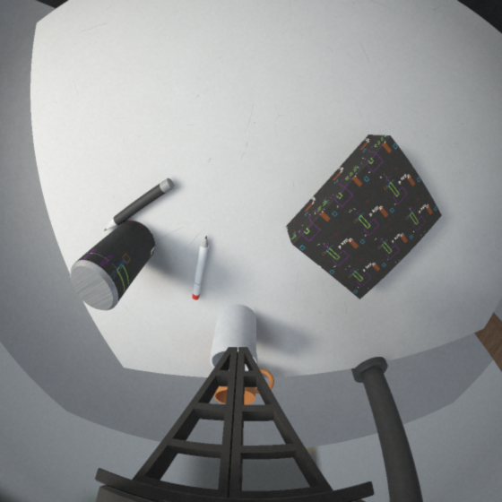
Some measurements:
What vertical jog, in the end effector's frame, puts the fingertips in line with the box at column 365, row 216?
0.032 m up
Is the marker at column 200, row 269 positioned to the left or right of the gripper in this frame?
left
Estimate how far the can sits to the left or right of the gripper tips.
0.138 m left
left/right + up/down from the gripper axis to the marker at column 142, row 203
0.135 m left, then 0.037 m up
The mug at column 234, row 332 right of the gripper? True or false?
false
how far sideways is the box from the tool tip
0.132 m right
